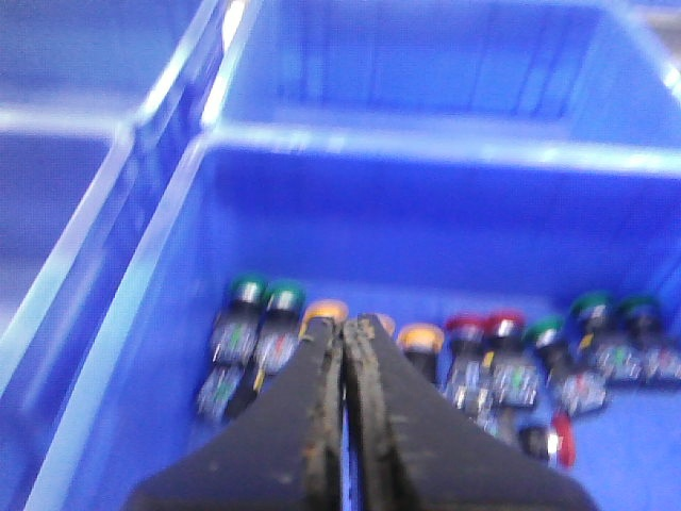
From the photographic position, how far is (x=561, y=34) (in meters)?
0.648

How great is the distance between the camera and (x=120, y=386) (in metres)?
0.268

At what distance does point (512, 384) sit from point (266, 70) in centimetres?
43.7

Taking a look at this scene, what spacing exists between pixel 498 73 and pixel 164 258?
531 mm

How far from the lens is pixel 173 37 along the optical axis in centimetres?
66.5

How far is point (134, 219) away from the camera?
404mm

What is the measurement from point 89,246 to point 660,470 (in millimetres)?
437

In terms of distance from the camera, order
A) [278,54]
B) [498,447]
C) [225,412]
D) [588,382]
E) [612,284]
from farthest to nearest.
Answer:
[278,54]
[612,284]
[588,382]
[225,412]
[498,447]

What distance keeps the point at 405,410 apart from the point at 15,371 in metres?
0.254

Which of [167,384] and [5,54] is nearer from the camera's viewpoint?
[167,384]

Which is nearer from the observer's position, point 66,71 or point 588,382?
point 588,382

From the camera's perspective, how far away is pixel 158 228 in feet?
1.072

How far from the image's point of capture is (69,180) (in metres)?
0.419

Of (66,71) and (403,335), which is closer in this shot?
(403,335)

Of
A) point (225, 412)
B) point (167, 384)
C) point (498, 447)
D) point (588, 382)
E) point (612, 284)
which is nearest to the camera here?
point (498, 447)

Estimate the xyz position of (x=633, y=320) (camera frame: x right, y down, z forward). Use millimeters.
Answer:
(254, 78, 457)

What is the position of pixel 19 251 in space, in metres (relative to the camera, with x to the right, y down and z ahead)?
(-0.289, 0.018, 0.473)

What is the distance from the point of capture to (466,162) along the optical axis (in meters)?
0.393

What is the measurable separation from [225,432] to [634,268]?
0.478m

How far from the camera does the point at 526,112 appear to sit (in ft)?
2.356

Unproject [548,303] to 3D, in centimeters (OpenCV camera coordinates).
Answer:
(19.5, 6.8, 49.5)

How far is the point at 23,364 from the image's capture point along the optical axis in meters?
0.265

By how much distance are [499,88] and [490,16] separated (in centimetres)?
9.8
